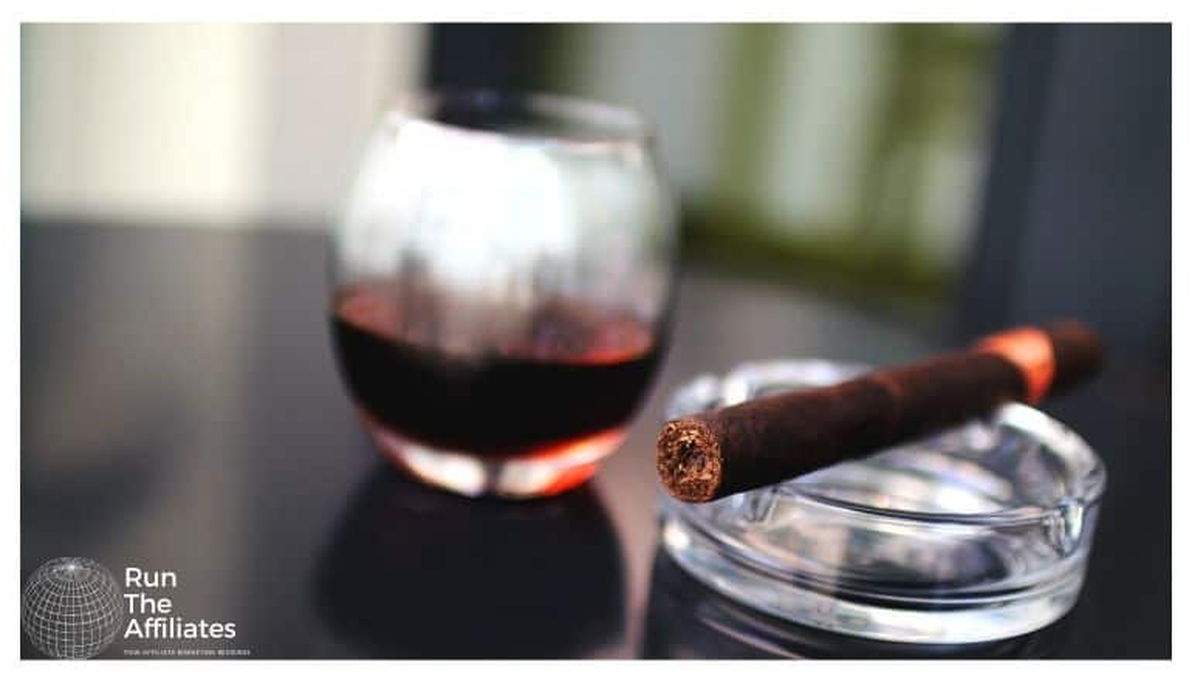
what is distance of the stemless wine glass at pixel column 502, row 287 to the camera 506 mm
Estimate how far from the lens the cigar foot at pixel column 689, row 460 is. 450 mm
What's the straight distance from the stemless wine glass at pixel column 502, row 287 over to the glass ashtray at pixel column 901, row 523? 120 mm
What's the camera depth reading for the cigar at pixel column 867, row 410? 486 mm
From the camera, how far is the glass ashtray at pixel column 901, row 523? 461 mm
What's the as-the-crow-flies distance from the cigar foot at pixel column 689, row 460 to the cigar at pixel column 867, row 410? 58 mm
